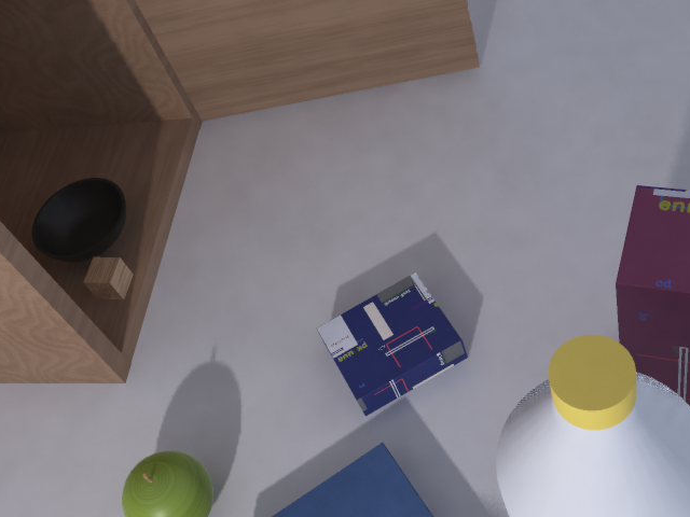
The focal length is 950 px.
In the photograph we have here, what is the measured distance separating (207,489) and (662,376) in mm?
313

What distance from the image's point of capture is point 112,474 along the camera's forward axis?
2.384 ft

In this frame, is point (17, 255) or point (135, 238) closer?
point (17, 255)

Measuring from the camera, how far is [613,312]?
69.3 cm

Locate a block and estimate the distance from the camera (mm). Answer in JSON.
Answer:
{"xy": [108, 278], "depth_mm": 783}

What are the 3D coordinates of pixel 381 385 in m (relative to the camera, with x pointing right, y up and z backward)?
(0.026, -0.090, -0.680)

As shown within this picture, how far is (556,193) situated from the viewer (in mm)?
767

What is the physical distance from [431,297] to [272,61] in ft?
0.94

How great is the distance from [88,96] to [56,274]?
179 millimetres

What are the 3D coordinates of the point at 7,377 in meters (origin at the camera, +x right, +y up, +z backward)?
(-0.280, -0.099, -0.794)

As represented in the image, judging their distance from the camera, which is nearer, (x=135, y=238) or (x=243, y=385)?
(x=243, y=385)

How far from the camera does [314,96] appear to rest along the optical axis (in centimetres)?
89.6

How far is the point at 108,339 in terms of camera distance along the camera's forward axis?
74.9cm

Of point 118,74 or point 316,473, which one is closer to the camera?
point 316,473

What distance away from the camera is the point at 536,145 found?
31.53 inches

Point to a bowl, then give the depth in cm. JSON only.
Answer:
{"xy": [80, 220], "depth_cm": 86.1}

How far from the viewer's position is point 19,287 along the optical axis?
66.1 centimetres

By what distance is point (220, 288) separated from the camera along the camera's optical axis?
2.633ft

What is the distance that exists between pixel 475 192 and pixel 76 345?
34.1 centimetres
